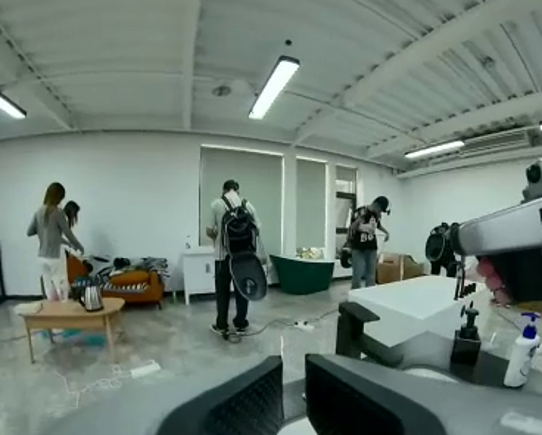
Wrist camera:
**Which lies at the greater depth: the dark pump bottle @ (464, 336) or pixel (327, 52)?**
Pixel (327, 52)

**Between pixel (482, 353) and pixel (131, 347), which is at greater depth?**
Pixel (131, 347)

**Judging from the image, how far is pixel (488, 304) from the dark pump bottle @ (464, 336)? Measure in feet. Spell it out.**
Seven feet

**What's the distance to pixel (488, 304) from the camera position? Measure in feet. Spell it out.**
Five feet

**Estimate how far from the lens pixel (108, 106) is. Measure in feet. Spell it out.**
Nine feet

